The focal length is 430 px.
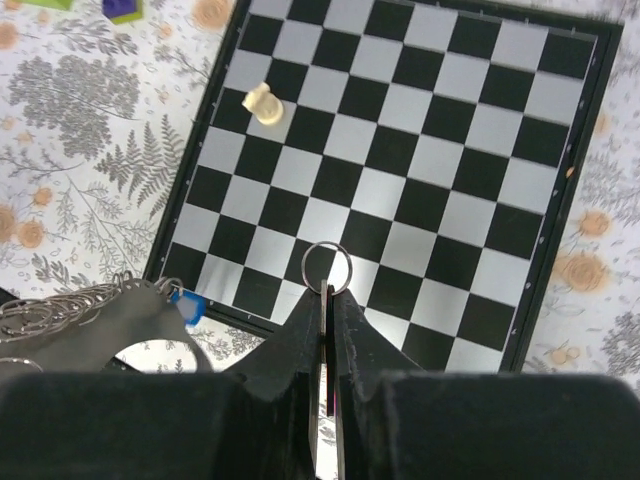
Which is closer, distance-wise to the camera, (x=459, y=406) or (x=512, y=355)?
(x=459, y=406)

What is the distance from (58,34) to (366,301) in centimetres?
42.0

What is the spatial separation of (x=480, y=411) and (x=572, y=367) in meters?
0.351

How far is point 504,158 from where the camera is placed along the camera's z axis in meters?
0.327

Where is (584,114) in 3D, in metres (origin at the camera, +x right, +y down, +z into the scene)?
(0.199, -0.094, 0.319)

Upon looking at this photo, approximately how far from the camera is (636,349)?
31.3 centimetres

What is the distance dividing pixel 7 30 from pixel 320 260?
0.428m

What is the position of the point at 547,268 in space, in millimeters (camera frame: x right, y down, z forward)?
(168, 21, 313)

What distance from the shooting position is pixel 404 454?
30mm

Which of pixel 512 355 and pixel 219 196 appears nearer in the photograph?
pixel 512 355

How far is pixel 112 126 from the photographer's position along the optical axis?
42.7 centimetres

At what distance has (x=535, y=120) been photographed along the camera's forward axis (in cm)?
32.6

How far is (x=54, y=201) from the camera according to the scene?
0.432m

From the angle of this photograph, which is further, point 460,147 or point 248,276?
point 248,276

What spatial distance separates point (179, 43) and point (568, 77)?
34.6 centimetres

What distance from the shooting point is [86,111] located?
0.436m

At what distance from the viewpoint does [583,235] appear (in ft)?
1.078

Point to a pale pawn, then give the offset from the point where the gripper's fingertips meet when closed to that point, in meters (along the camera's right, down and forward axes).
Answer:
(261, 103), offset (-0.048, -0.127, 0.193)
